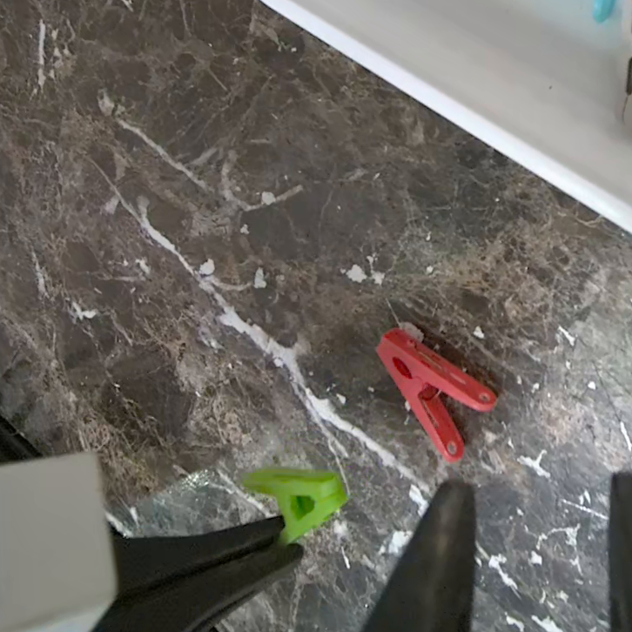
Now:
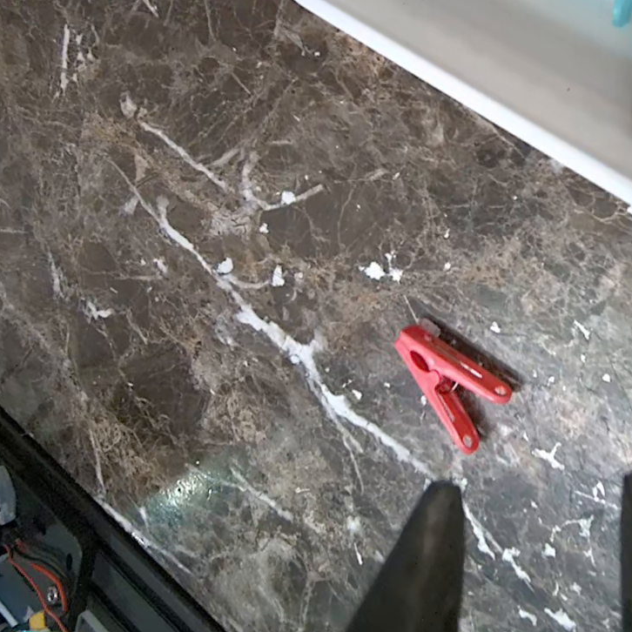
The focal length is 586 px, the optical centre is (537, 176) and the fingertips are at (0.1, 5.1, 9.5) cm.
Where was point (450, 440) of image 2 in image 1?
[434, 446]
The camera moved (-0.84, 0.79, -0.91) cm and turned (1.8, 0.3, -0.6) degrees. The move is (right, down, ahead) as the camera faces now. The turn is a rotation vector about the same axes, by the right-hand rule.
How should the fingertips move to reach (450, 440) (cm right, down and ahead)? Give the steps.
Same point in image 1: (434, 446)
Lens distortion: small
Without the rotation = (434, 446) rotated by (-1.8, -0.3, 0.6) degrees = (426, 468)
Parallax in y = 468 - 440 = 28 px
Pixels from centre = 468 - 176 = 292 px
Depth = (focal length * move down - pixels from centre * move ahead) / parallax = (586 * 0.79 - 292 * (-0.91)) / 28 = (462.94 - (-265.72)) / 28 = 728.66 / 28 = 26.0 cm
Right of the camera ~ -3.9 cm
Down from the camera ~ 10.9 cm
Offset = (right, down, depth) - fingertips = (-3.9, 10.9, 26.0) - (0.1, 5.1, 9.5) = (-4.0, 5.8, 16.5) cm
Between the fingers? no
